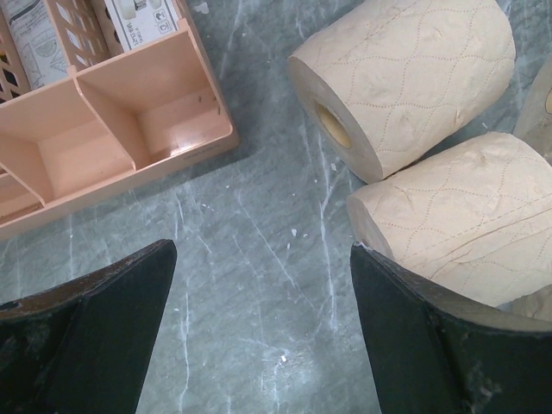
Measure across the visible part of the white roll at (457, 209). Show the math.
Physical size ~ 10.1 cm
Edges: (433, 156), (499, 304)
Apparent size = sqrt((499 - 433)**2 + (304 - 156)**2) = 162 px
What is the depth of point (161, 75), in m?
0.26
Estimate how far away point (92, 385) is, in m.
0.08
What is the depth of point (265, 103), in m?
0.30
